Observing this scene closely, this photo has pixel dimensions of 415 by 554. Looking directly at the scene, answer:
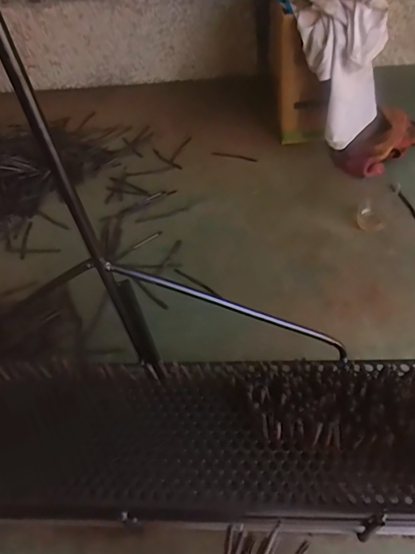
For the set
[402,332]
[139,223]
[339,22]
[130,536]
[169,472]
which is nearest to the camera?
[169,472]

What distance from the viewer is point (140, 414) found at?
16.82 inches

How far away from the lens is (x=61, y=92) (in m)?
1.04

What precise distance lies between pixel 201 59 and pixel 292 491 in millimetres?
958

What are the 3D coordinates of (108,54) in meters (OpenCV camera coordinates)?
(-0.230, -0.518, 1.005)

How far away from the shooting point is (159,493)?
0.37 meters

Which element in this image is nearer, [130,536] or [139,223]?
[130,536]

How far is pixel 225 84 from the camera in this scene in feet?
3.20

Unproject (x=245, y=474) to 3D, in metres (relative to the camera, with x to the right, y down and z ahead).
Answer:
(0.034, 0.173, 0.373)

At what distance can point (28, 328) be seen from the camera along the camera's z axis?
62.1cm

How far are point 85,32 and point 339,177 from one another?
67.2 centimetres

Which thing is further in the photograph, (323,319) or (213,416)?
(323,319)

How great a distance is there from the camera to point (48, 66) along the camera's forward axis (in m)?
1.02

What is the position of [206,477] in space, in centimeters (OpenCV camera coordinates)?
(-0.1, 17.6, 37.5)

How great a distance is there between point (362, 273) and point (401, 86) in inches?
18.73

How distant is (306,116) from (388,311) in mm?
418

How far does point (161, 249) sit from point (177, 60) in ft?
1.84

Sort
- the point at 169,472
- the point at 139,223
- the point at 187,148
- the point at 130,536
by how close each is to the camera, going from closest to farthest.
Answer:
the point at 169,472 → the point at 130,536 → the point at 139,223 → the point at 187,148

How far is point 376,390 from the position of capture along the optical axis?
1.255ft

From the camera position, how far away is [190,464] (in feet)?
1.26

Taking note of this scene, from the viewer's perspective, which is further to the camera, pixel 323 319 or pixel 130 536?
pixel 323 319

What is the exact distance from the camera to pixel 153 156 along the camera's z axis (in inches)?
32.94

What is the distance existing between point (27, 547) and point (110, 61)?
976 mm
